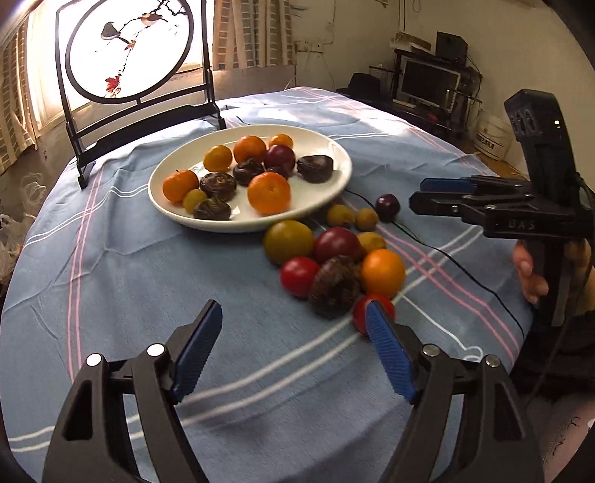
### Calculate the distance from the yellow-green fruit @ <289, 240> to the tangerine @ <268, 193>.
6.1 cm

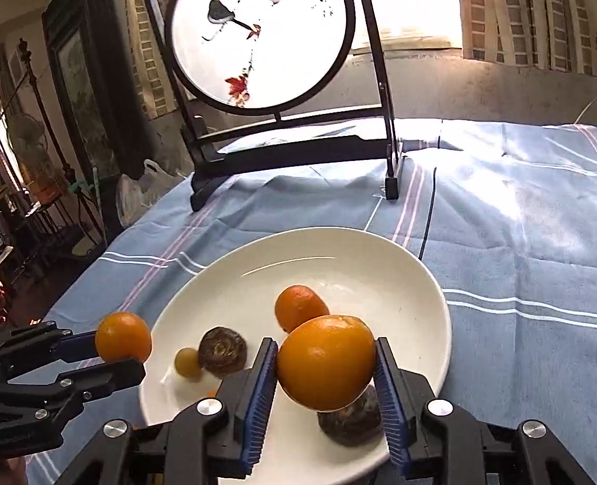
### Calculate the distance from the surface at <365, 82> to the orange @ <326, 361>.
114.3 cm

